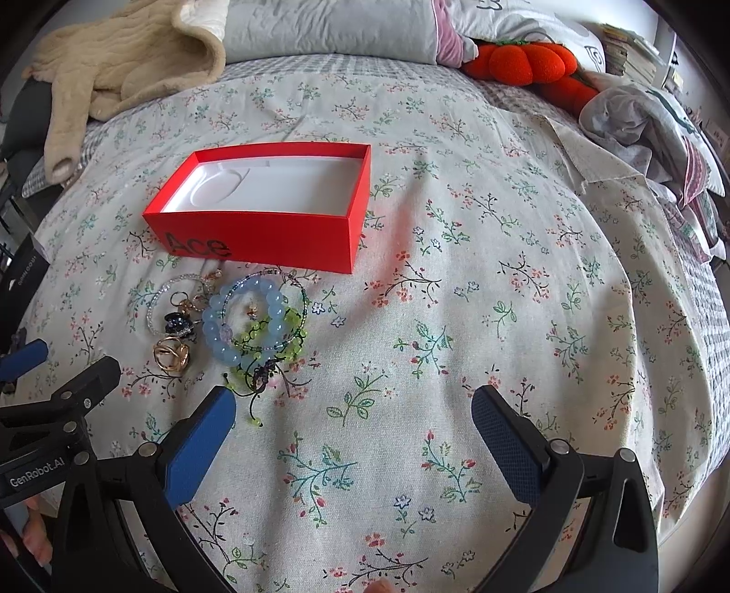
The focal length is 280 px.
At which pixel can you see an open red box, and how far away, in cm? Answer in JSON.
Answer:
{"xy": [273, 232], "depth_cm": 17.9}

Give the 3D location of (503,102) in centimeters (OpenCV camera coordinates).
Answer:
(33.2, -46.6, 44.1)

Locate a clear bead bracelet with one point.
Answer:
(157,297)

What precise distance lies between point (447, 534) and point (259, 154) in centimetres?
33.0

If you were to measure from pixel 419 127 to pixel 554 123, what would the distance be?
260 mm

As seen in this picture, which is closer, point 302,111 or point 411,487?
point 411,487

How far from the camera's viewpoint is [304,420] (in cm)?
15.6

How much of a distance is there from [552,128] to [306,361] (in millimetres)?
540

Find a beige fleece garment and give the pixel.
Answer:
(105, 77)

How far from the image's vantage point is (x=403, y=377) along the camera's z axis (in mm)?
178

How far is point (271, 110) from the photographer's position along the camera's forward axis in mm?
364

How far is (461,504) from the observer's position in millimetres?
133

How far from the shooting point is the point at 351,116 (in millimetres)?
369

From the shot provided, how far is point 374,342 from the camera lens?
0.606 ft

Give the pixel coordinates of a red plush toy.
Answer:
[524, 63]

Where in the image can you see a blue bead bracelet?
[214, 329]

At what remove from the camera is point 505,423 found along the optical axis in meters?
0.076

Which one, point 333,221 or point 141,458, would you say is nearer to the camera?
point 141,458

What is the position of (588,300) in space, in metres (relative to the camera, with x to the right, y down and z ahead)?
(0.226, -0.007, 0.204)

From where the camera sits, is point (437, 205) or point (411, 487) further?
point (437, 205)

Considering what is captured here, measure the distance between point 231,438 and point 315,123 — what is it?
409 millimetres

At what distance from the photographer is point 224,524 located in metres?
0.116

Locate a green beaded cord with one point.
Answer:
[292,337]
